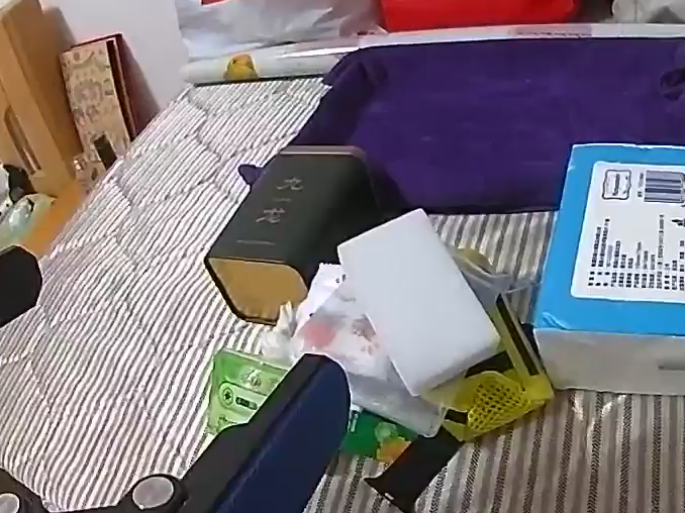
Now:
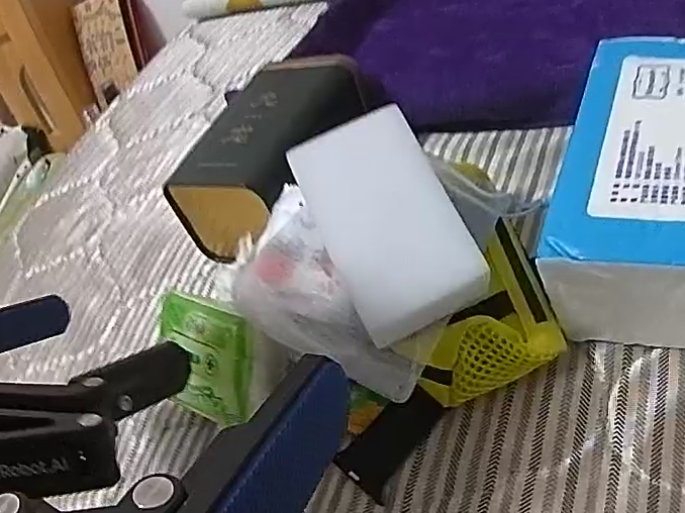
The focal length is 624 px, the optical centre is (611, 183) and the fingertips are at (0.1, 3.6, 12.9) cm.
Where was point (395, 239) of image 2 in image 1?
[426, 314]
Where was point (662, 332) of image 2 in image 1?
[626, 383]
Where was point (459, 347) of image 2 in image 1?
[474, 395]
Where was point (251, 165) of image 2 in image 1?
[286, 244]
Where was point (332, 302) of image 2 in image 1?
[373, 361]
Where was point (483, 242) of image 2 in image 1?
[491, 316]
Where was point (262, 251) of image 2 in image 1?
[306, 319]
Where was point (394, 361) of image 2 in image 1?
[425, 406]
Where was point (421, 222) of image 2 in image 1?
[447, 302]
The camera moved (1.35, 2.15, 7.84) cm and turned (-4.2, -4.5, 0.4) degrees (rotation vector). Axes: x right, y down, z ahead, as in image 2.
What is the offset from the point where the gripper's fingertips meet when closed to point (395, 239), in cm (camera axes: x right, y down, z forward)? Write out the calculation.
Same point in image 1: (426, 314)
Lens distortion: small
With the camera's turn undone = (426, 314) rotated by (4.2, 4.5, -0.4) degrees = (481, 266)
Shift in x = 481 - 395 = 86 px
Pixels from centre = 481 - 611 = -130 px
Depth = (focal length * move right - pixels from centre * move ahead) / shift = (624 * 1.35 - (-130) * 7.84) / 86 = (842.4 - (-1019.2)) / 86 = 1861.6 / 86 = 21.6 cm
Right of the camera ~ -7.8 cm
Down from the camera ~ 2.0 cm
Offset = (right, down, depth) - fingertips = (-7.8, 2.0, 21.6) - (0.1, 3.6, 12.9) = (-7.9, -1.6, 8.7) cm
Between the fingers? no
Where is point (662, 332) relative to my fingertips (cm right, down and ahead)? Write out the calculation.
Same point in image 1: (626, 383)
Lens distortion: small
With the camera's turn undone = (626, 383) rotated by (4.2, 4.5, -0.4) degrees = (676, 334)
Shift in x = 676 - 662 = 14 px
Pixels from centre = 676 - 611 = 65 px
Depth = (focal length * move right - pixels from centre * move ahead) / shift = (624 * 1.35 - 65 * 7.84) / 14 = (842.4 - 509.6) / 14 = 332.8 / 14 = 23.8 cm
Right of the camera ~ 2.0 cm
Down from the camera ~ 5.8 cm
Offset = (right, down, depth) - fingertips = (2.0, 5.8, 23.8) - (0.1, 3.6, 12.9) = (1.9, 2.2, 10.9) cm
Between the fingers? no
